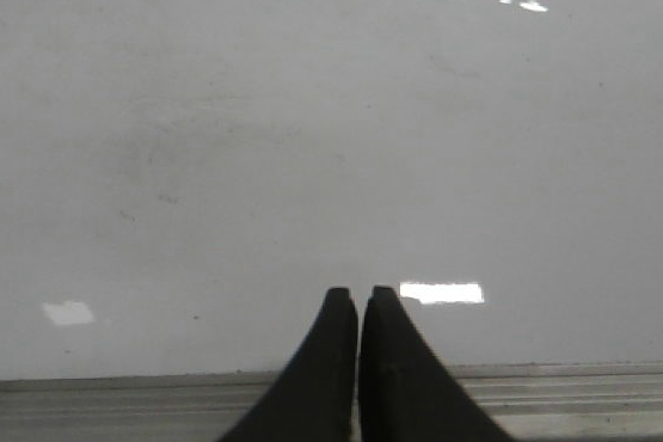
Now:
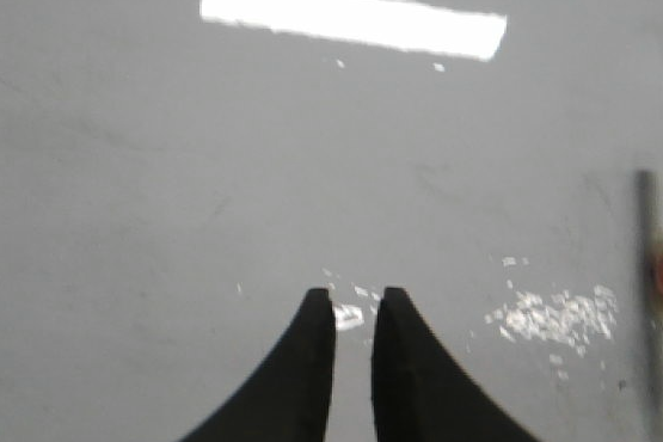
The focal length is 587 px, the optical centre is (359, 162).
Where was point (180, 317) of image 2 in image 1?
[475, 52]
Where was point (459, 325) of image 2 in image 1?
out of view
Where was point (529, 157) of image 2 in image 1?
out of view
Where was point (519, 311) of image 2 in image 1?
out of view
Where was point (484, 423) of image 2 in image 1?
on the gripper
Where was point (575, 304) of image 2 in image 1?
out of view
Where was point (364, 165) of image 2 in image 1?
out of view
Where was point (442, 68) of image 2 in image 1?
out of view
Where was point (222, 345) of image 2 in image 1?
[534, 87]
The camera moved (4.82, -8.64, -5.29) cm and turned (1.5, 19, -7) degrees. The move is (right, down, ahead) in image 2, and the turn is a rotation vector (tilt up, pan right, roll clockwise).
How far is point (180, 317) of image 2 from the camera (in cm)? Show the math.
Match in image 1: (475, 52)
Lens distortion: small
Without the rotation = (475, 52) rotated by (-1.5, -19, 7) degrees = (290, 72)
Parallax in y = 72 - 317 = -245 px
Pixels from centre = 72 - 162 = -90 px
Depth = (focal length * move down - pixels from centre * move ahead) / parallax = (587 * (-8.64) - (-90) * (-5.29)) / (-245) = (-5071.68 - 476.1) / (-245) = -5547.78 / (-245) = 22.6 cm
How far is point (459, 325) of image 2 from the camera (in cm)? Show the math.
Match in image 1: out of view, so can't triangulate
Depth by eye: about 26.9 cm
